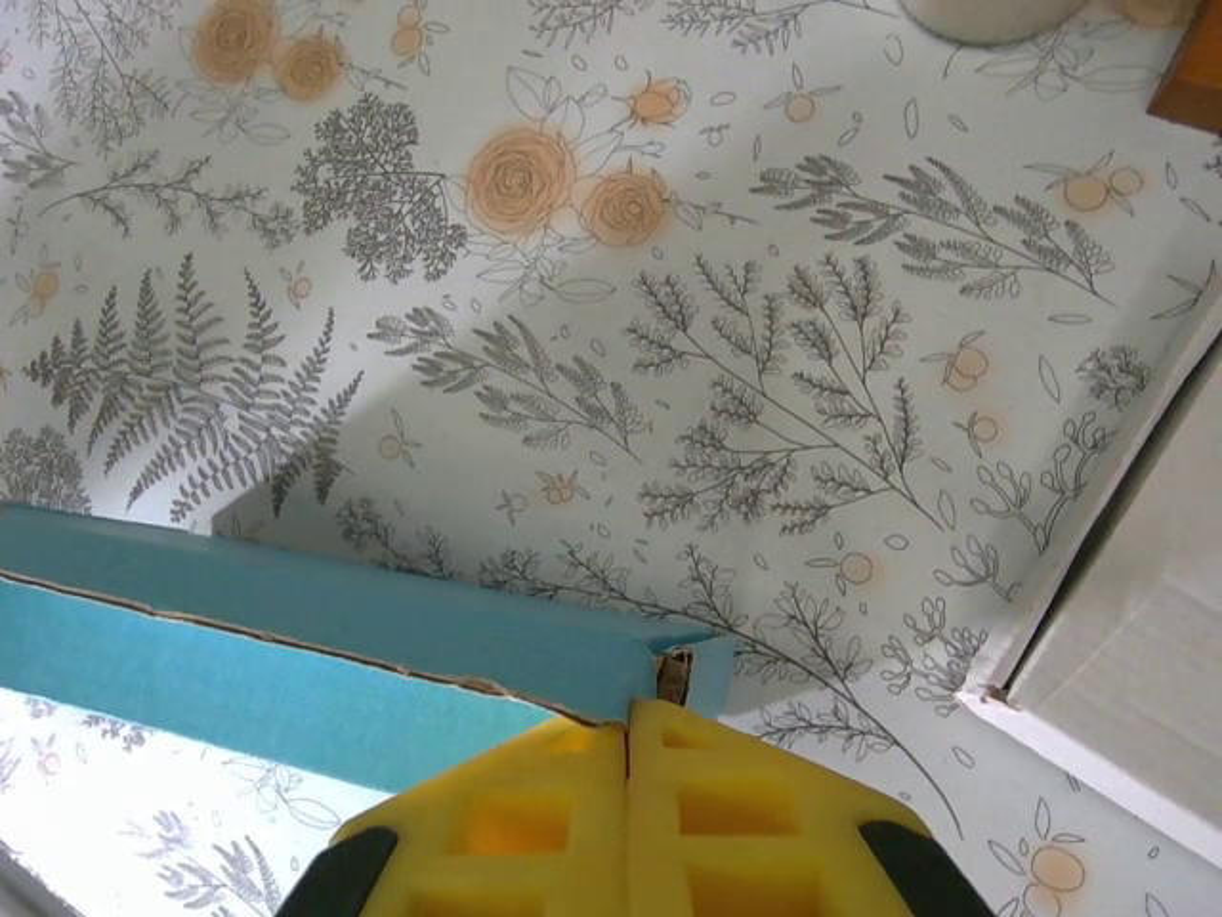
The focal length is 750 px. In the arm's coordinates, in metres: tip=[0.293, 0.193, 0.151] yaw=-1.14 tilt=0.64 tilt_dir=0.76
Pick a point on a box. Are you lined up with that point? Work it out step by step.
Box: pixel (358, 673)
Where the gripper would land if lowered vertically: (727, 648)
Error right in the picture ≈ -0.038 m
Error up in the picture ≈ 0.009 m, ignoring height (the point only appears below the landing spot because of the viewpoint)
Picture right, in the arm's axes = (cos(yaw), sin(yaw)) = (cos(-1.14), sin(-1.14)) = (0.418, -0.909)
Picture up, in the arm's axes = (-sin(yaw), cos(yaw)) = (0.909, 0.418)
Move = error right * picture right + error up * picture up = -0.038 * (0.418, -0.909) + 0.009 * (0.909, 0.418) = (-0.008, 0.038) m
Goal = tip + move = (0.293, 0.193) + (-0.008, 0.038) = (0.285, 0.231) m
Length of the move = sqrt((-0.008)^2 + 0.038^2) = 0.039 m
Lined up (within 0.02 m)? 0.039 >= 0.02, so no
